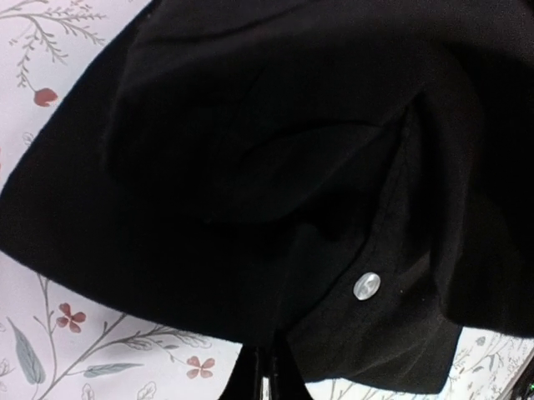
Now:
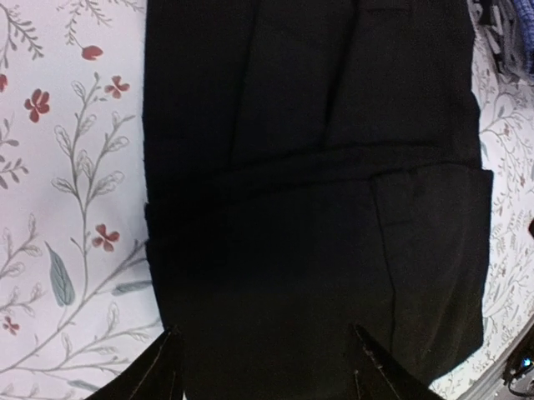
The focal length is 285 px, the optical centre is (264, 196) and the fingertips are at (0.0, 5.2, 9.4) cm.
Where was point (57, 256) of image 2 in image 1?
[22, 334]
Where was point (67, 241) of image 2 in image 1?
[30, 319]
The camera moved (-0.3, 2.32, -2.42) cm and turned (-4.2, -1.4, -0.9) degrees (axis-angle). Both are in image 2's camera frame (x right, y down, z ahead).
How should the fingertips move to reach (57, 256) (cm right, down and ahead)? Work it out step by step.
Same point in image 1: (22, 334)
Lens distortion: too large to triangulate
Estimated depth ≈ 11.6 cm
Right of the camera ≈ -10.5 cm
Down from the camera ≈ 3.0 cm
Offset = (right, down, depth) - fingertips = (-10.5, 3.0, 11.6) - (0.0, 5.2, 9.4) = (-10.5, -2.2, 2.2) cm
Would the fingertips close on that exact spot? no
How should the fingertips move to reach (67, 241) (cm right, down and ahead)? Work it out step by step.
Same point in image 1: (30, 319)
Lens distortion: too large to triangulate
Estimated depth ≈ 11.8 cm
Right of the camera ≈ -9.9 cm
Down from the camera ≈ 2.3 cm
Offset = (right, down, depth) - fingertips = (-9.9, 2.3, 11.8) - (0.0, 5.2, 9.4) = (-9.9, -2.9, 2.4) cm
Would the fingertips close on that exact spot? no
